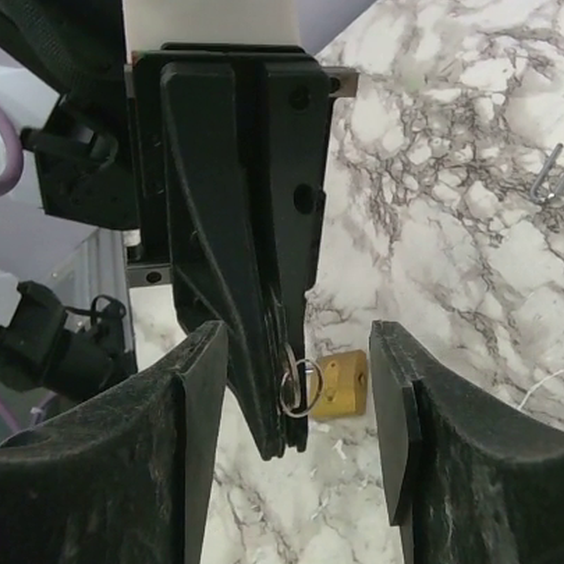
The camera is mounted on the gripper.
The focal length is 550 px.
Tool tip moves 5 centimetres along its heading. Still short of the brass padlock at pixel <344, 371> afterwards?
yes

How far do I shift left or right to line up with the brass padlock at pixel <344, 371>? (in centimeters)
right by 2.3 centimetres

